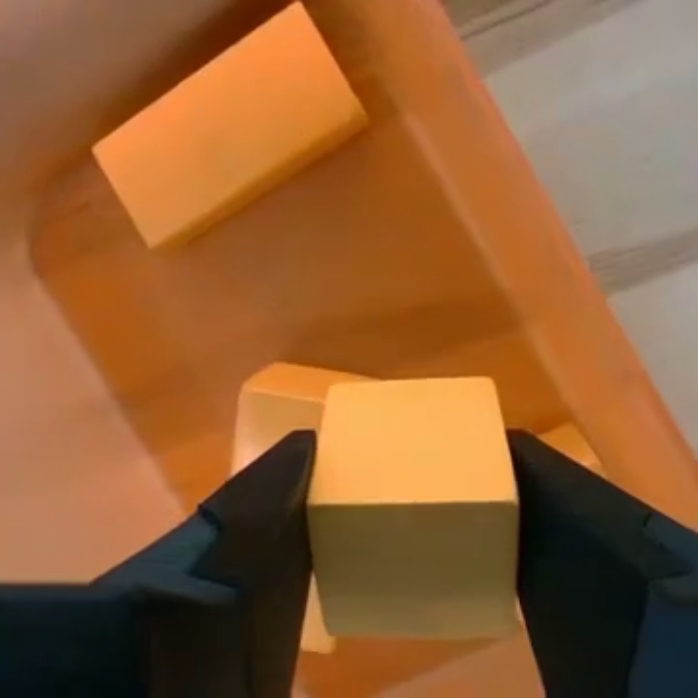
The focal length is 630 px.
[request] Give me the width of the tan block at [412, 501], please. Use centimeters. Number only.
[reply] 2.8
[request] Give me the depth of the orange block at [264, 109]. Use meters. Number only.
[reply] 0.142
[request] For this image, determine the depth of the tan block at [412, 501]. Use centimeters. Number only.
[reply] 8.3
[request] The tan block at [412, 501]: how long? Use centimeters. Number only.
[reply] 3.9
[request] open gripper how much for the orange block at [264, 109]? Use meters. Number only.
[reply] 0.030
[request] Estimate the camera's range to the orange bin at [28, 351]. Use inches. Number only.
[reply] 6.7
